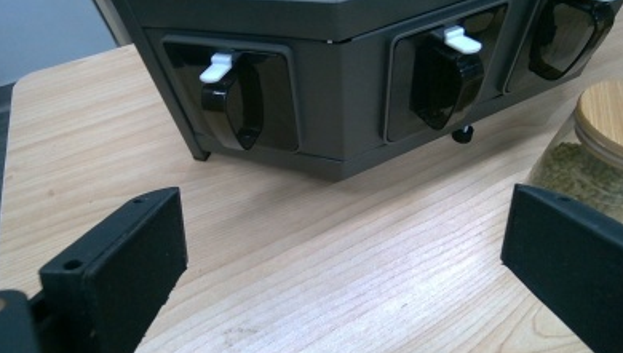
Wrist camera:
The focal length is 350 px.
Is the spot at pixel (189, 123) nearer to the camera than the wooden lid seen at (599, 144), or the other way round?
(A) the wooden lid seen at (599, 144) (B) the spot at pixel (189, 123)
(A)

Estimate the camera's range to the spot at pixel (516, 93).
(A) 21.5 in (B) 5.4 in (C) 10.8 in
(C)

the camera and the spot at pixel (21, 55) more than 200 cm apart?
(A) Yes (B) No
(B)

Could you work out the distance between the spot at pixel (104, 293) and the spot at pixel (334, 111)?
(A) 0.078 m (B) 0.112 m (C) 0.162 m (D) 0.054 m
(C)

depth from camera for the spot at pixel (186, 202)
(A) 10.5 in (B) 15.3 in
(A)

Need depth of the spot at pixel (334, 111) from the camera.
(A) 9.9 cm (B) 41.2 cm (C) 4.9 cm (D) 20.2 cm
(D)

